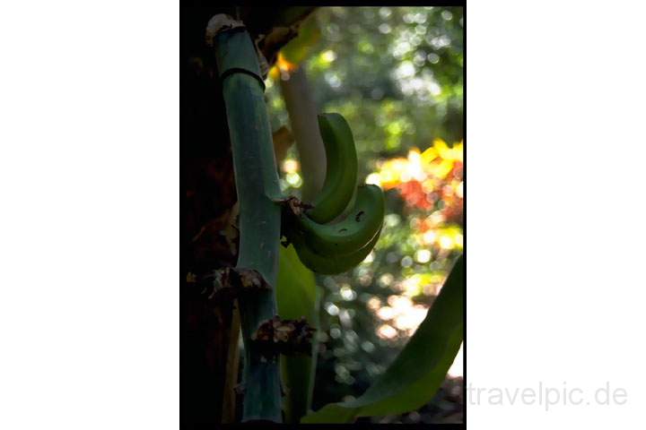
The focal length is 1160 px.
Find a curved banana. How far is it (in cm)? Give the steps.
Pixel: (336, 168)
Edges: (330, 220), (340, 115)
Size in pixels = √((340 - 330)² + (220 - 115)²) = 105 px
Physical size ≈ 12.7 cm
Distance from the camera = focal length · physical size / size in pixels = 1160 · 12.7 / 105 = 140.3 cm
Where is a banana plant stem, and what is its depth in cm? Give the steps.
Pixel: (254, 210)
Edges: (240, 27), (267, 419)
Size in pixels = √((267 - 240)² + (419 - 27)²) = 393 px
Physical size ≈ 44.0 cm
Distance from the camera = focal length · physical size / size in pixels = 1160 · 44.0 / 393 = 129.9 cm
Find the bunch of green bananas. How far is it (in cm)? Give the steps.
Pixel: (332, 203)
Edges: (332, 273), (344, 119)
Size in pixels = √((344 - 332)² + (273 - 119)²) = 154 px
Physical size ≈ 18.0 cm
Distance from the camera = focal length · physical size / size in pixels = 1160 · 18.0 / 154 = 135.6 cm
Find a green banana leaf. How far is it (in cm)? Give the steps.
Pixel: (296, 308)
Edges: (291, 245), (298, 419)
Size in pixels = √((298 - 291)² + (419 - 245)²) = 174 px
Physical size ≈ 25.5 cm
Distance from the camera = focal length · physical size / size in pixels = 1160 · 25.5 / 174 = 170.0 cm
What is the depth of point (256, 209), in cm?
128.6
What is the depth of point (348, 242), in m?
1.326
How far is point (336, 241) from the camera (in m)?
1.319
